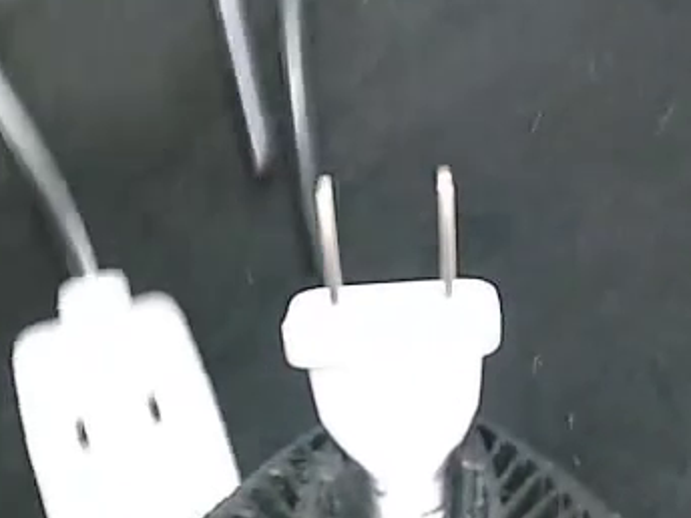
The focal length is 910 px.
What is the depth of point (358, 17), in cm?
18.8
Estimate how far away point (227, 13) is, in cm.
18.2
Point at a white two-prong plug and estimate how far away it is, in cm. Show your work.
Position in the image: (392, 352)
Endpoints: (285, 339), (480, 388)
Size in the image = √((480 - 285)² + (388 - 339)²) = 201 px
Actual size ≈ 2.5 cm
Distance = focal length · actual size / size in the image = 910 · 2.5 / 201 = 11.3 cm
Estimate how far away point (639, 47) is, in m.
0.199
